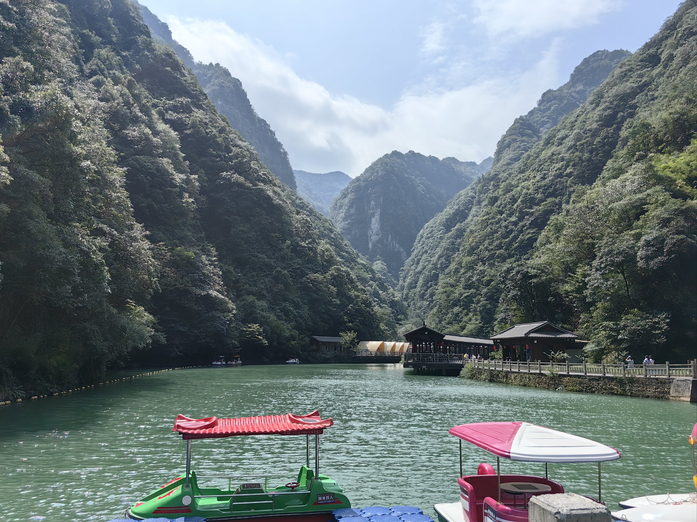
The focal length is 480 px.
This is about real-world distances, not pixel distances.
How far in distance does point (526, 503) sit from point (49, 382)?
3012 centimetres

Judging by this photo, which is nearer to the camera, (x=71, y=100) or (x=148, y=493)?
(x=148, y=493)

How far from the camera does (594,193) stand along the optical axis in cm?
5841

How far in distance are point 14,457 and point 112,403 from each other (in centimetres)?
1275

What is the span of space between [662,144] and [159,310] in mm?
66779

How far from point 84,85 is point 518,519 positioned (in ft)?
235

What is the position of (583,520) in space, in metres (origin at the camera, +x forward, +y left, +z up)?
(5.00, -2.47, -2.73)

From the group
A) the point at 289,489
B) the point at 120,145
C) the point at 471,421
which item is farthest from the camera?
the point at 120,145

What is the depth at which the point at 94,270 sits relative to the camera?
29578 millimetres

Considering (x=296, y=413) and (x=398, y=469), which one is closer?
(x=398, y=469)

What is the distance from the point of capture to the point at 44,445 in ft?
52.0

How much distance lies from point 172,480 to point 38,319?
2456 centimetres

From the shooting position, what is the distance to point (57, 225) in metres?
28.1

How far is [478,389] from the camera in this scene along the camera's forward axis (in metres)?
38.0

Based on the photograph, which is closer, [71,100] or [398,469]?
[398,469]

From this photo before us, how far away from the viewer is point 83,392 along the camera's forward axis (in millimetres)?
30922

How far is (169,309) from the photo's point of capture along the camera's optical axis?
212 ft

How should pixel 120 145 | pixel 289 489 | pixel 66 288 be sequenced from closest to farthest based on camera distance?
pixel 289 489 < pixel 66 288 < pixel 120 145

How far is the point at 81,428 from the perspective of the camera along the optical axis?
19.0m

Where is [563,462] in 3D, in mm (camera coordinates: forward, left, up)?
(7035, -3182, -2988)

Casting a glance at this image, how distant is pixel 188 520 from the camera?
8.59 metres

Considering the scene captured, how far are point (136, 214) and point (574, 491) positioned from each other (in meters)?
66.9

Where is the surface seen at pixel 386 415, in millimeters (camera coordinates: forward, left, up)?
(23953, -1926, -7799)
